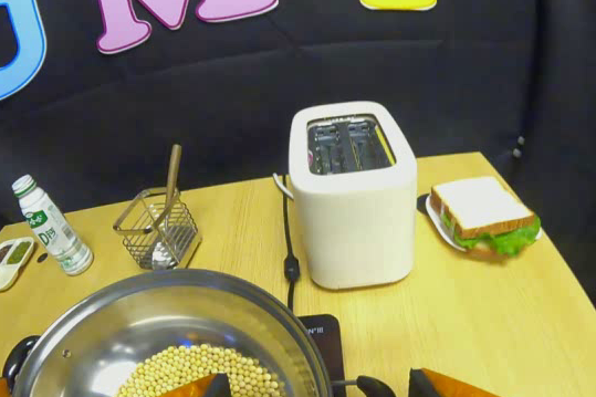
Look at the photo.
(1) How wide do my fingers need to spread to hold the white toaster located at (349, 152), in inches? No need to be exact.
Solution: 4 in
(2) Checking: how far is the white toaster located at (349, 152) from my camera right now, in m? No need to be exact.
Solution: 0.36 m from the camera.
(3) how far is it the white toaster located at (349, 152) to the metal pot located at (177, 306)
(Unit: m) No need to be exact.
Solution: ~0.24 m
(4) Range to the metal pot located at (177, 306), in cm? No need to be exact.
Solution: Approximately 31 cm.
